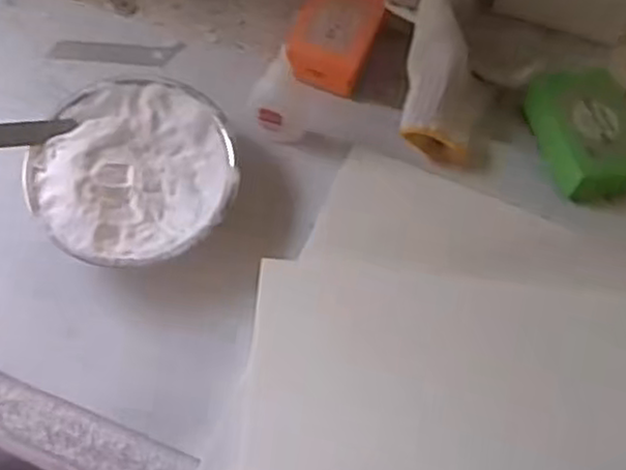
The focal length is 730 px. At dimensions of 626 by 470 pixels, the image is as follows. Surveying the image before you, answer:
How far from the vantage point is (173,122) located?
0.538m

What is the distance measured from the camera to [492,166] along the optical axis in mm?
587

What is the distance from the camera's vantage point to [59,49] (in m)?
0.598

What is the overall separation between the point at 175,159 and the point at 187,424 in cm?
19.2

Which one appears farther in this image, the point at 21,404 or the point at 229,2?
the point at 229,2

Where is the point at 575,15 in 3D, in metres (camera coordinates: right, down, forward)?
(0.205, -0.174, 0.621)

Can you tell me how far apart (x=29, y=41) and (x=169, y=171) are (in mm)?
189

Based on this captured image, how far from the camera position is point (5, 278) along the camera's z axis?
519 mm

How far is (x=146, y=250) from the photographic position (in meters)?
0.492

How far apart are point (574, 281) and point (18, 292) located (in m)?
0.414

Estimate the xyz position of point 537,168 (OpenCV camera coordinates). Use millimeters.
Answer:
(167, -50, 583)

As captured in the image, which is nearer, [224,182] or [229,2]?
[224,182]

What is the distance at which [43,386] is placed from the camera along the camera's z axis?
49.2 centimetres

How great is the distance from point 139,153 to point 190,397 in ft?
0.598

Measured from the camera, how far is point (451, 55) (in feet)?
1.811

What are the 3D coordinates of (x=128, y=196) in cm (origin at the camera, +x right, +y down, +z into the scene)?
(-13.3, -2.8, 51.2)

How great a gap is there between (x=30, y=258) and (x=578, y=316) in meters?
0.412

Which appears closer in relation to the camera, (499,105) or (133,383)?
(133,383)

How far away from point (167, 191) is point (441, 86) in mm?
214

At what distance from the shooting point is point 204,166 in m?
0.529

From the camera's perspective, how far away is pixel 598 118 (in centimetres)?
57.0
